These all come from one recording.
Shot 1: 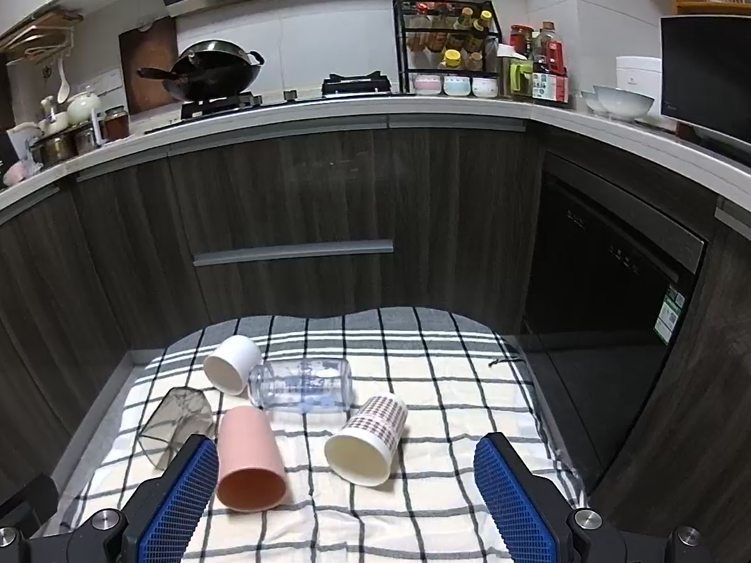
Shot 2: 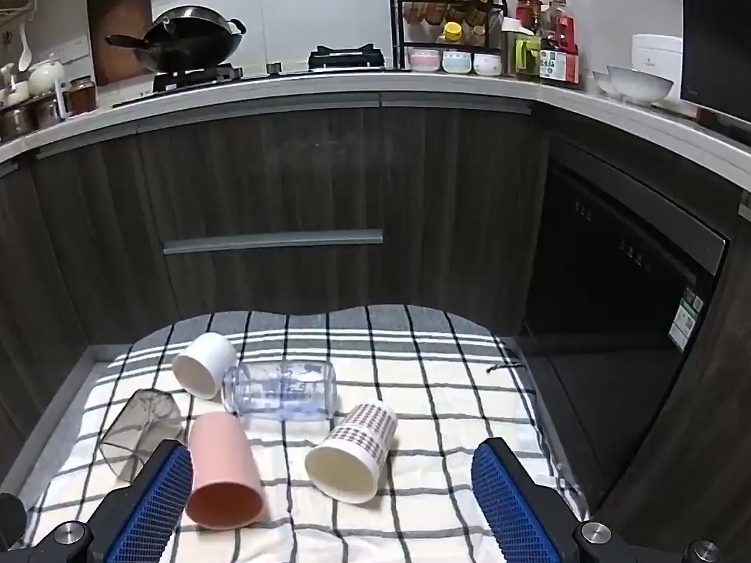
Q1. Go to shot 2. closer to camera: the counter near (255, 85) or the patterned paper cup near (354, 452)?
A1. Looks like the patterned paper cup.

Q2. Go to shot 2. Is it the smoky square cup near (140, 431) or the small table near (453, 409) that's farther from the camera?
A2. The small table is further.

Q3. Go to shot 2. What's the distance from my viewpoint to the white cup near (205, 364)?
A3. 49.5 cm or so.

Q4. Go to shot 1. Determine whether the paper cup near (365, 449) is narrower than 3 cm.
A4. No.

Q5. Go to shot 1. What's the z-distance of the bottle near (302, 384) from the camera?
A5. 46.6 cm, roughly.

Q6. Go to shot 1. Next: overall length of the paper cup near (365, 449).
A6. Roughly 10.5 cm.

